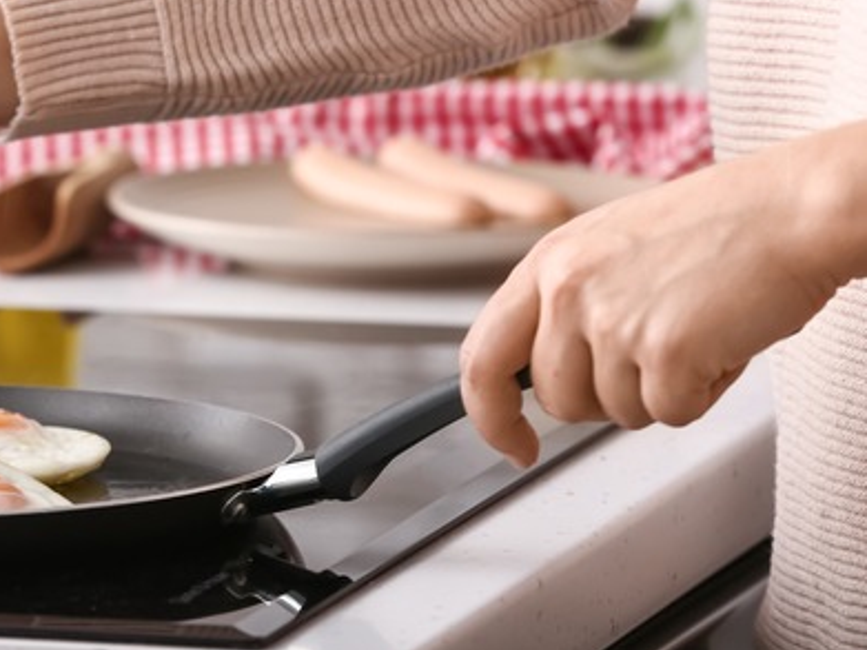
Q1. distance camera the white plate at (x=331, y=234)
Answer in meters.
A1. 1.80 meters.

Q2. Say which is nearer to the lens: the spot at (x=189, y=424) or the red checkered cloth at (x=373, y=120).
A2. The spot at (x=189, y=424) is closer.

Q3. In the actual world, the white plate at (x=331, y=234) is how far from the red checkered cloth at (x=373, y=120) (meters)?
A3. That's roughly 0.27 meters.

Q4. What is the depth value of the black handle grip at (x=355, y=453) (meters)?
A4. 1.26 meters from the camera.

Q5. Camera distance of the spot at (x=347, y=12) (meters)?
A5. It's about 1.51 meters away.

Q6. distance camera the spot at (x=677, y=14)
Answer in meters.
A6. Estimated at 2.30 meters.

